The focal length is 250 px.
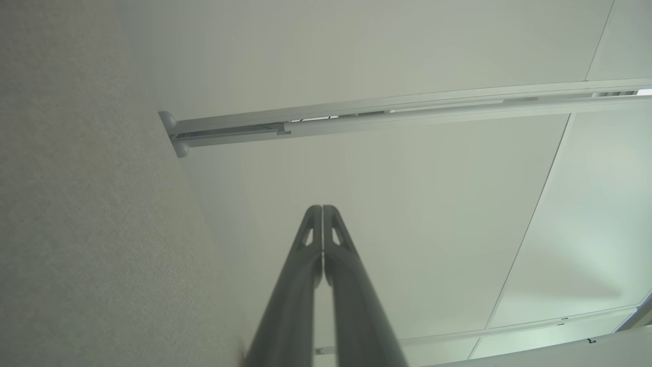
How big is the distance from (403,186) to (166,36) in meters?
0.639

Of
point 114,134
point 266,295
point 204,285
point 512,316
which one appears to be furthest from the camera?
point 512,316

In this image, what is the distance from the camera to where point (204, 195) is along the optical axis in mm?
665

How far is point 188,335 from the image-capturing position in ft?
1.080

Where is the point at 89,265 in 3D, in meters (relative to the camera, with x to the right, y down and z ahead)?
(-0.191, 0.057, 0.193)

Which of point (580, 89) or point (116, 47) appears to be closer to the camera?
point (116, 47)

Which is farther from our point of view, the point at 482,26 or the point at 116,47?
the point at 482,26

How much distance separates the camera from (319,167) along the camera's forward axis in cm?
66.1

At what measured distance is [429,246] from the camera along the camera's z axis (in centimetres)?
85.3

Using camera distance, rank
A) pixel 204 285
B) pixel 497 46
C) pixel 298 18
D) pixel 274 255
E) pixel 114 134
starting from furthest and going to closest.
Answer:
pixel 274 255, pixel 497 46, pixel 298 18, pixel 204 285, pixel 114 134

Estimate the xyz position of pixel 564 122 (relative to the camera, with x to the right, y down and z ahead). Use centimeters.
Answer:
(65.3, -19.8, 65.7)

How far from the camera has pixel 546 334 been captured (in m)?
1.091

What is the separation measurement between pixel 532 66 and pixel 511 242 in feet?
2.038

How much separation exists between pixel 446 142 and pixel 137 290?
0.693 m

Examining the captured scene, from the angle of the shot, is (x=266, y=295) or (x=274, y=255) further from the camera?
(x=266, y=295)

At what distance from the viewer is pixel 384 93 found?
57.5 centimetres

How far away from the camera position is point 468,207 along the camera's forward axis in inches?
30.76

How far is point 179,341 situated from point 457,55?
2.373 ft

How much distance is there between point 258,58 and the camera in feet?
1.634

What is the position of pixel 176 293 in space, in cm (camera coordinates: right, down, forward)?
(-19.0, 12.6, 31.3)

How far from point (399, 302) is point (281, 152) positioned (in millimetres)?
763

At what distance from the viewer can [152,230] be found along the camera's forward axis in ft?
0.932

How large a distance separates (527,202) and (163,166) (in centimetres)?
101.3
